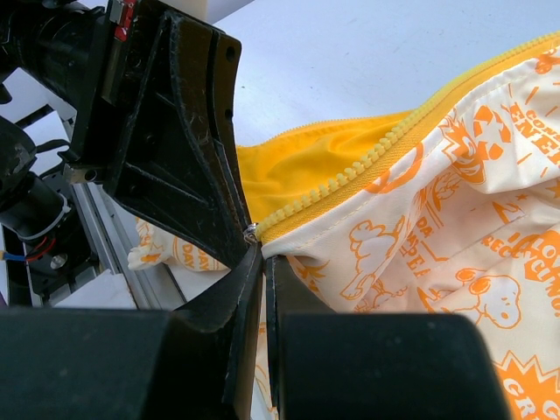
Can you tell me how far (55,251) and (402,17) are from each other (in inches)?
21.89

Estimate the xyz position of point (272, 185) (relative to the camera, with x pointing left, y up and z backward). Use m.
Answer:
(0.007, 0.029, -0.329)

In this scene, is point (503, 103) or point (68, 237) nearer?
point (503, 103)

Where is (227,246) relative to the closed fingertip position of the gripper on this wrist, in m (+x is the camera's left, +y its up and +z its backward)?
(0.021, 0.000, -0.030)

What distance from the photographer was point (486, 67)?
7.25 inches

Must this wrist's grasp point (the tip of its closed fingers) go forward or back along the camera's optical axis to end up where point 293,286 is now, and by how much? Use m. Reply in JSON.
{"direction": "back", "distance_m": 0.053}

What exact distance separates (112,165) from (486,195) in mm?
237

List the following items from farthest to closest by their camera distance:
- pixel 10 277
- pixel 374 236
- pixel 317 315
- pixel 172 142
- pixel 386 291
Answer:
pixel 10 277 → pixel 386 291 → pixel 172 142 → pixel 374 236 → pixel 317 315

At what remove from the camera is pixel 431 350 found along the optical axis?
3.1cm

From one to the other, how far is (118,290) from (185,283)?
0.075 meters

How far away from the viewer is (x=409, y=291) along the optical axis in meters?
0.245

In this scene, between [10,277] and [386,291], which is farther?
[10,277]

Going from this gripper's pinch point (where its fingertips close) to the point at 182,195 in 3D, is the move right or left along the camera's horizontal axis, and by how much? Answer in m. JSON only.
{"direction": "left", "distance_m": 0.046}

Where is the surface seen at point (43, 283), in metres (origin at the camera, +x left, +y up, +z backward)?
(0.252, -0.073, -0.360)

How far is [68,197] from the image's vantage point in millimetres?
430

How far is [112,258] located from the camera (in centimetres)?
36.8

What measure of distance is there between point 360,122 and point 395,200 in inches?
9.57

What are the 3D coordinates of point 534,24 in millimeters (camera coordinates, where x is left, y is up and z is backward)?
(-302, 227, -405)

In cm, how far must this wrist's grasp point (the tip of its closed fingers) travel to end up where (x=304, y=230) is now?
3.1

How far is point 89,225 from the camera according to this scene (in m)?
0.397

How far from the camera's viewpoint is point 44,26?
191 millimetres

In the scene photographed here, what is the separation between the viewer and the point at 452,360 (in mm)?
31

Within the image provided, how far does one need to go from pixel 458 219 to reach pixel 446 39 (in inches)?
12.15

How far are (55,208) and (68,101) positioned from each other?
0.246 metres

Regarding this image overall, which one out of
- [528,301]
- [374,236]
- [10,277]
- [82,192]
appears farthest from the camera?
[82,192]

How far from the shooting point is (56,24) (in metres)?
0.189
